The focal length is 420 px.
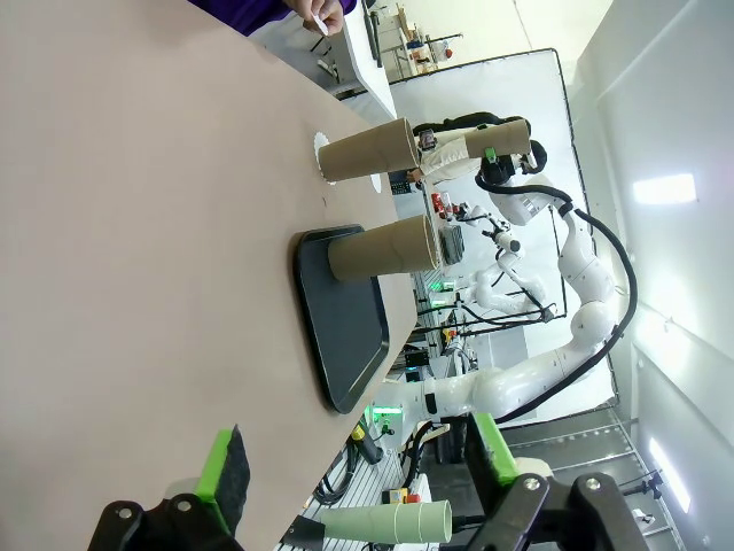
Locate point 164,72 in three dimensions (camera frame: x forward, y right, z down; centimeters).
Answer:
(32.9, -18.6, -19.9)

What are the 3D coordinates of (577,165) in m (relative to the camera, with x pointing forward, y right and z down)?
(3.256, 1.924, -1.040)

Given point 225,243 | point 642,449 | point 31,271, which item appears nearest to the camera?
point 31,271

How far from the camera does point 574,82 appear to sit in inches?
136.31

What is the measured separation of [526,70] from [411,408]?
10.746 ft

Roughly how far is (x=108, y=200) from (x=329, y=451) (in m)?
0.411

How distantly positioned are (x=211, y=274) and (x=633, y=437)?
4.302 meters

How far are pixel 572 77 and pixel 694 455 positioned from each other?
11.866 feet

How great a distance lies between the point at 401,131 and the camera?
62.0cm

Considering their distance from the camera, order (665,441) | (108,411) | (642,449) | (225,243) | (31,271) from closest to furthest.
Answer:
(31,271) → (108,411) → (225,243) → (665,441) → (642,449)

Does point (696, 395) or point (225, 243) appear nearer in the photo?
point (225, 243)

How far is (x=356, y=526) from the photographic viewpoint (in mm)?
699

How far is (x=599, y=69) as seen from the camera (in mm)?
3258

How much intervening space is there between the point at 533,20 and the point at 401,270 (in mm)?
4182

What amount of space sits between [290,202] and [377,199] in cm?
56.9

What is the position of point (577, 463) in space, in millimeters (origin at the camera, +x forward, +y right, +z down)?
(3114, 1925, 1597)

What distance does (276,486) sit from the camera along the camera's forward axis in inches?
15.15

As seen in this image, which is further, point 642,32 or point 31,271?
point 642,32

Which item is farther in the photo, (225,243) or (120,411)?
(225,243)

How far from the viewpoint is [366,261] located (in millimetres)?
617

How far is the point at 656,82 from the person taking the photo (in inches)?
93.88

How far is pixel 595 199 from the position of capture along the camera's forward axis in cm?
365.2

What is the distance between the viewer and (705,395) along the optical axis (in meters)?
2.203
